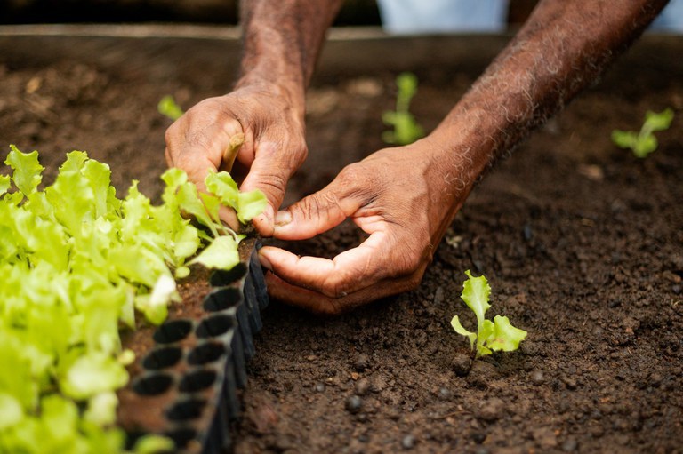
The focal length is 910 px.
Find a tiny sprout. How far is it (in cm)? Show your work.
Location: (486, 327)
Edge pixels: (465, 271), (504, 351)
Size in the image = √((504 − 465)² + (351 − 271)²) = 89 px
True size ≈ 5.5 cm
Depth = focal length × true size ÷ size in the image = 910 × 5.5 ÷ 89 = 56.2 cm
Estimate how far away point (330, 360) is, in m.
0.573
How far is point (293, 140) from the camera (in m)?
0.599
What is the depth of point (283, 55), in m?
0.701
